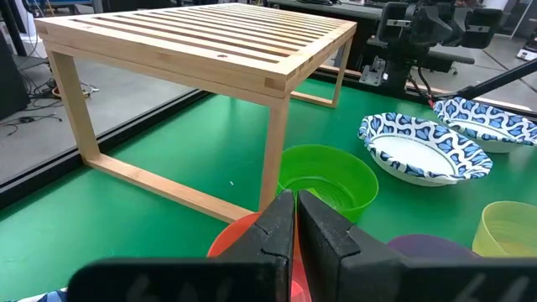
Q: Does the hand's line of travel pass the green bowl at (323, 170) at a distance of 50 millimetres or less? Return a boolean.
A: False
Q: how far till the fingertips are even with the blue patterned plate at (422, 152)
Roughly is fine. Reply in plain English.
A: Something like 332 millimetres.
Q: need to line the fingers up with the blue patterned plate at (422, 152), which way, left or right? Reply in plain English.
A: Right, that's it.
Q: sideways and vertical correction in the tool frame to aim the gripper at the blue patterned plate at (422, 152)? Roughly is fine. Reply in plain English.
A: It's 243 millimetres to the right and 95 millimetres down.
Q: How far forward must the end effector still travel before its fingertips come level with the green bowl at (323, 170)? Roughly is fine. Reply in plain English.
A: Something like 237 millimetres.
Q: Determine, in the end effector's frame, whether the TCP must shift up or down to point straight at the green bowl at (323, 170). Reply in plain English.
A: In the gripper frame, the vertical direction toward the green bowl at (323, 170) is down.
